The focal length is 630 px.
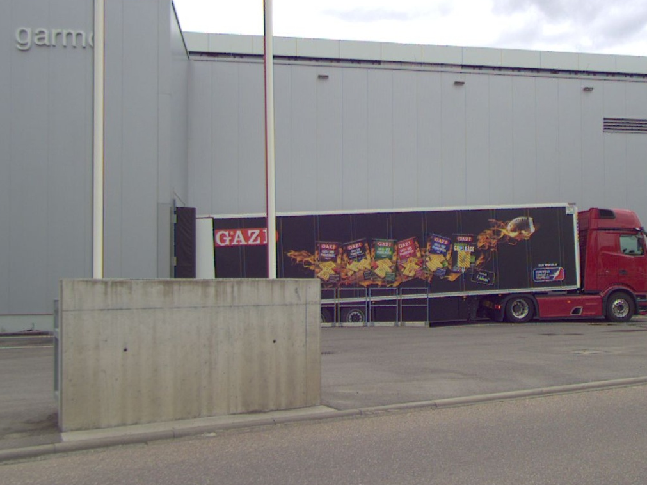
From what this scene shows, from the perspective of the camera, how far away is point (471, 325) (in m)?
17.9

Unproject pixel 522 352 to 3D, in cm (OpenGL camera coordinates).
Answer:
(369, -195, -1144)

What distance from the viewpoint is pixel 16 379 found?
8720 millimetres

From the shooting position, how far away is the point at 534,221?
2130 centimetres

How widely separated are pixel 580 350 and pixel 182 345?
8.19 m

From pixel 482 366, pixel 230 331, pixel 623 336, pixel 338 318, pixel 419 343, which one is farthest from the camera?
pixel 338 318

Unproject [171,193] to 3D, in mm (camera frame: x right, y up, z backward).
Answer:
(-4603, 1428, -19449)

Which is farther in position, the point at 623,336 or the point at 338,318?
the point at 338,318

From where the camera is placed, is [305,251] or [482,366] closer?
[482,366]

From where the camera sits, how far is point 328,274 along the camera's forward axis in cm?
2040

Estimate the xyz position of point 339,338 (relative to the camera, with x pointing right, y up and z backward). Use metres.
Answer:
(0.38, -2.12, -14.31)

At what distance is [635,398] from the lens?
7287mm

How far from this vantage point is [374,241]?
67.6ft

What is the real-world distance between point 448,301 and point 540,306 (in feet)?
10.7

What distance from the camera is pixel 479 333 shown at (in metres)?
15.6

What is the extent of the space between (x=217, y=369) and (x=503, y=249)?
1629 centimetres

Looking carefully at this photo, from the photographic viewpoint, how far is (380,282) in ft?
67.4

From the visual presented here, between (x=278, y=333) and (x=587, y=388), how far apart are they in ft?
13.8

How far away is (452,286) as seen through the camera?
68.5 feet

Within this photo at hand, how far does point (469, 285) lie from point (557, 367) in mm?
11842

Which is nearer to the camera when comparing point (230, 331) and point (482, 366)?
point (230, 331)

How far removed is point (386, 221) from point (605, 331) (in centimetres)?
767

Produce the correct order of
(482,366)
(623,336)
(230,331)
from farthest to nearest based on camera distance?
(623,336) → (482,366) → (230,331)
